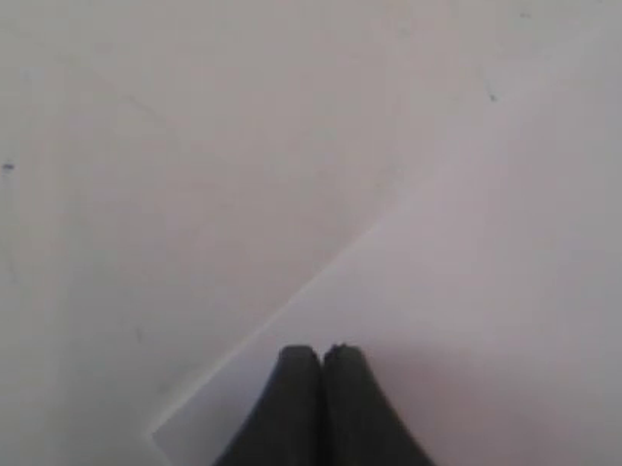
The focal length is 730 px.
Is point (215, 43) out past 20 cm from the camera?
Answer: no
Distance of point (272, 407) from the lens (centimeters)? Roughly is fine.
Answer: about 9 cm
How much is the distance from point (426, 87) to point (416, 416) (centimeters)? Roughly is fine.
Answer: about 6 cm
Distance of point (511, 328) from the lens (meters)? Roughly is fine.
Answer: about 0.14 m
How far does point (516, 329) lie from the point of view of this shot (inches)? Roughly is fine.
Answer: about 5 in
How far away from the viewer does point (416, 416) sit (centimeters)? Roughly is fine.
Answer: about 12 cm
